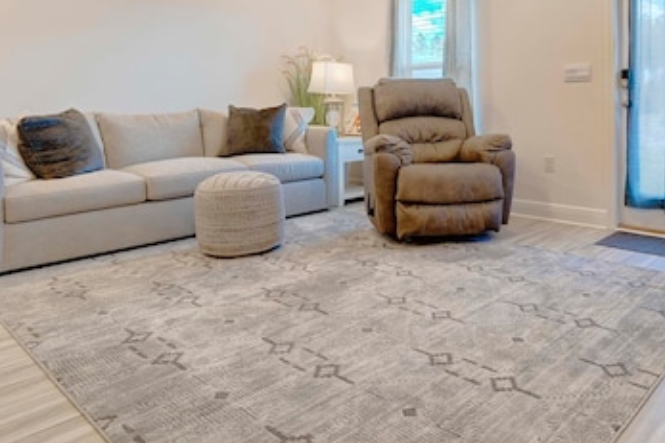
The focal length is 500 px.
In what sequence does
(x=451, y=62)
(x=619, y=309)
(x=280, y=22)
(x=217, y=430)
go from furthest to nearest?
(x=280, y=22) → (x=451, y=62) → (x=619, y=309) → (x=217, y=430)

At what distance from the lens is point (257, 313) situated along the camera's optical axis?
2.36m

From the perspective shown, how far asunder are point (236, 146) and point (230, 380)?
265cm

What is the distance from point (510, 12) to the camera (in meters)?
3.67

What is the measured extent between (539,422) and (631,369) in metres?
0.46

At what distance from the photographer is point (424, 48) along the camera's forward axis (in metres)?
4.48

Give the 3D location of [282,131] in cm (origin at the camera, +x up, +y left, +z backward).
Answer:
(78, 38, -436)

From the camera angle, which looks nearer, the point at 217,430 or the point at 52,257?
the point at 217,430

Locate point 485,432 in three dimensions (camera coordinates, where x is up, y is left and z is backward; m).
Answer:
(-0.56, -0.43, -1.41)

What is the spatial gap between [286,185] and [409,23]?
1.94 metres

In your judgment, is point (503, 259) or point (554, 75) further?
point (554, 75)

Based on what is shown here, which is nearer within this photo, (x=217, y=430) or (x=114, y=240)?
(x=217, y=430)

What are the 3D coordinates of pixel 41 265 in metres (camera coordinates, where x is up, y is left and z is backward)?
(-0.20, 1.56, -3.31)

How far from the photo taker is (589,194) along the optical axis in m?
3.41

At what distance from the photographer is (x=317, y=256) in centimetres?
312

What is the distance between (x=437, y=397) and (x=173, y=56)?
3.89 meters

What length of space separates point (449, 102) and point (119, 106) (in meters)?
2.62

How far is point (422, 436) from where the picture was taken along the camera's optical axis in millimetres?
1430

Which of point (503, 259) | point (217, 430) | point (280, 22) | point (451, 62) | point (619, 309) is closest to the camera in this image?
point (217, 430)

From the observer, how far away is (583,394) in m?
1.51

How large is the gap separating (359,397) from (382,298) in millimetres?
802

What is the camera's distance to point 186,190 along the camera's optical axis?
12.1 feet

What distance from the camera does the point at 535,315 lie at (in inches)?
81.5
